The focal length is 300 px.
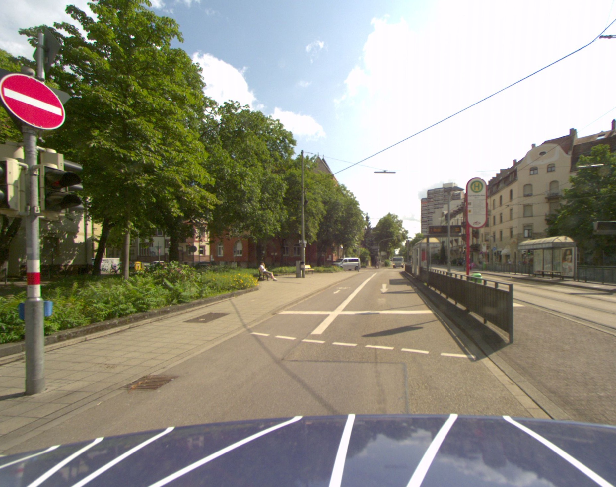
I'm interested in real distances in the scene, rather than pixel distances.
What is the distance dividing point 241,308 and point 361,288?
8.10m

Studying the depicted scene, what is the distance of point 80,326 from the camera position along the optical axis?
7.02 metres

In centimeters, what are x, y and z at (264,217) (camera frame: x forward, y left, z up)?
(1986, 257, 157)

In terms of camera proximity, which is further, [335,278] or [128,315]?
[335,278]

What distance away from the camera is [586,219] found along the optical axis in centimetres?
2820

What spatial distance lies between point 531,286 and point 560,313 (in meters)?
10.1

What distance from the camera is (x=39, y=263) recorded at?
29.0m

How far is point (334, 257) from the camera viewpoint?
5508 cm

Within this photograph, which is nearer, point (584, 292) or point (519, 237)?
point (584, 292)

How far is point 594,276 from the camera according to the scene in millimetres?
14895

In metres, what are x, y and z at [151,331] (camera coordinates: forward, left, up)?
(7.83, 3.70, -2.14)

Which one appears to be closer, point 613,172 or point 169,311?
point 169,311

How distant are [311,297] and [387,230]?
62.1 metres

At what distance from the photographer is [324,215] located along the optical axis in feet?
120

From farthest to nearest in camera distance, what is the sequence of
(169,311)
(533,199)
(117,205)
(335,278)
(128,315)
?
(533,199)
(335,278)
(117,205)
(169,311)
(128,315)

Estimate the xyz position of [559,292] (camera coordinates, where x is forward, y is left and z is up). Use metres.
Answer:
(12.87, -12.22, -2.35)

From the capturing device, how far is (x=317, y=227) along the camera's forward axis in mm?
32689

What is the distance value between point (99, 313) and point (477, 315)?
854 cm

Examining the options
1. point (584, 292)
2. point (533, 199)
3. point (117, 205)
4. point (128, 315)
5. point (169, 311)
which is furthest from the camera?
point (533, 199)

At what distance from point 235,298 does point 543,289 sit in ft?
51.6

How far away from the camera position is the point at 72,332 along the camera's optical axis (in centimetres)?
681

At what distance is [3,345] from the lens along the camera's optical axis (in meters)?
5.70

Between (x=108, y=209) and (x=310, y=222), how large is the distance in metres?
20.0
